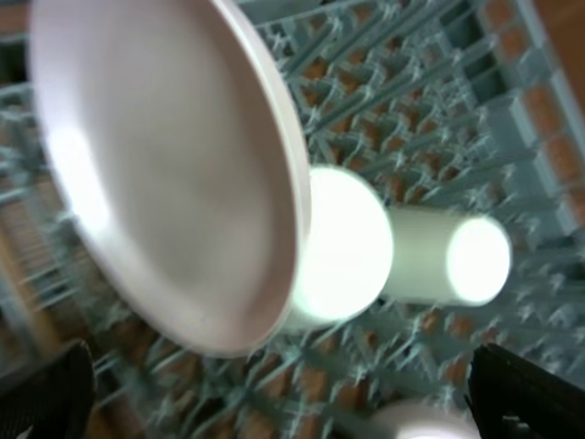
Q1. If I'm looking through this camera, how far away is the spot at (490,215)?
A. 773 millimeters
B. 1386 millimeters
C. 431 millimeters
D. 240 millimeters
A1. C

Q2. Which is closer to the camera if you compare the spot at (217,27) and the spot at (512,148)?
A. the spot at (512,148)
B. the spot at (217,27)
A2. B

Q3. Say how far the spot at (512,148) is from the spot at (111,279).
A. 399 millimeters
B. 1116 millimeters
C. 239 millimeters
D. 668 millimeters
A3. A

